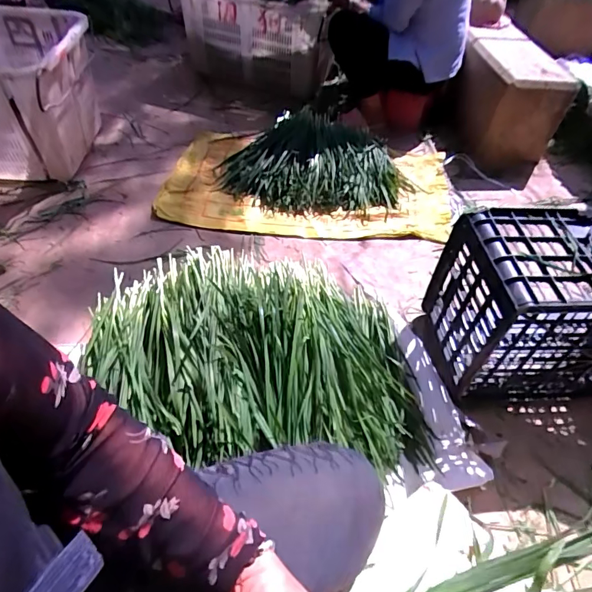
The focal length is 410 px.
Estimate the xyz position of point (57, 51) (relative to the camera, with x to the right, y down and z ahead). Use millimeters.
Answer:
(-580, -594, 1009)

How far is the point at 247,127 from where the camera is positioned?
165.9 cm

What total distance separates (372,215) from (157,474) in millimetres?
1095

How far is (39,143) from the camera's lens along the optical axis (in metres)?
1.140

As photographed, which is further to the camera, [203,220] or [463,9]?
[463,9]

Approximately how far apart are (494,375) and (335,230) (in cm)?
62.1

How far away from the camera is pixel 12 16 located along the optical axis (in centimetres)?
116.9

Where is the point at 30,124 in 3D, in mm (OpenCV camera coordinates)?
(-694, -449, 1084)

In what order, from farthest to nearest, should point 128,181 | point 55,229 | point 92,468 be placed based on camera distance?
1. point 128,181
2. point 55,229
3. point 92,468

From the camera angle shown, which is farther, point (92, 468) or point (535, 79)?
point (535, 79)

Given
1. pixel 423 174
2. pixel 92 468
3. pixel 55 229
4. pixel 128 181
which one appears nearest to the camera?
pixel 92 468

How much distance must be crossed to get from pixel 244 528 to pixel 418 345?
0.680m

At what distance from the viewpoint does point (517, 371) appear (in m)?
0.815

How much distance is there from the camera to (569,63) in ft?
7.046

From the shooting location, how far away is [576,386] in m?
0.869

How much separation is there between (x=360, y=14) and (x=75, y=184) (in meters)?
1.079

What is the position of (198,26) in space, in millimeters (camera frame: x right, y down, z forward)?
(-349, -962, 1483)

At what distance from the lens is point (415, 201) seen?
138.1 cm

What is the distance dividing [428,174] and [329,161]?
40.1 cm

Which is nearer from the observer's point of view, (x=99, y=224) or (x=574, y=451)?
(x=574, y=451)

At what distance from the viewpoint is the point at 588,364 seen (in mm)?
807

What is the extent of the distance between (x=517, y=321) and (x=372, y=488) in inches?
15.24

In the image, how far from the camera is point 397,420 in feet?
2.635
